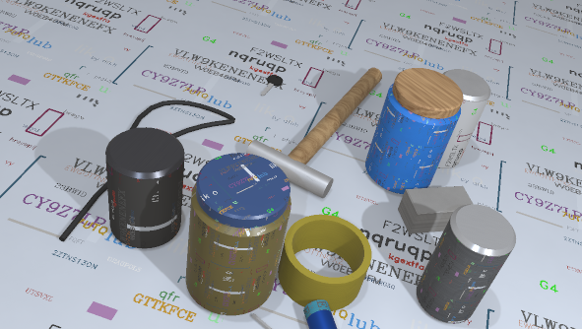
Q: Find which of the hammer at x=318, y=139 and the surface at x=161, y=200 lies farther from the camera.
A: hammer at x=318, y=139
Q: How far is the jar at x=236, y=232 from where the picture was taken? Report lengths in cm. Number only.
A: 53.2
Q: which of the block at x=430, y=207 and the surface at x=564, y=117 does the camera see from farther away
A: surface at x=564, y=117
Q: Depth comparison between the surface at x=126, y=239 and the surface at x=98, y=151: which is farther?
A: surface at x=98, y=151
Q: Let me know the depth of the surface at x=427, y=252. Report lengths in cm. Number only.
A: 72.0
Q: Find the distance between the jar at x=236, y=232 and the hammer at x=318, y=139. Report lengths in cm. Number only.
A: 29.7
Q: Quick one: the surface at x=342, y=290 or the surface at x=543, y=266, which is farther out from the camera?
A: surface at x=543, y=266
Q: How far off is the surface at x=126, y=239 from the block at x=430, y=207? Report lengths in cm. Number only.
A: 34.1
